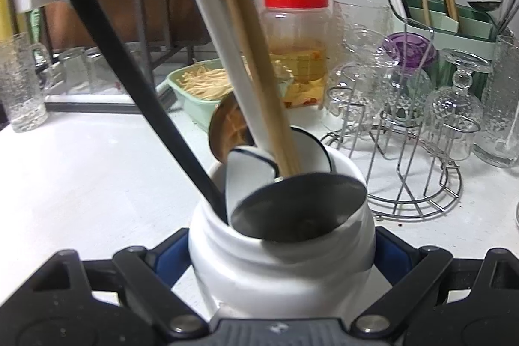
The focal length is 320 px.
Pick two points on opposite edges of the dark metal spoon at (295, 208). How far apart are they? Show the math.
Actual size ≈ 4.0 cm
Opposite edges: (232, 226), (366, 190)
Apparent size = √((366 − 232)² + (226 − 190)²) = 139 px
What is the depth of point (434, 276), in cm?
7.0
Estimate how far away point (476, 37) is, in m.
0.338
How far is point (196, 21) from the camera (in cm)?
43.7
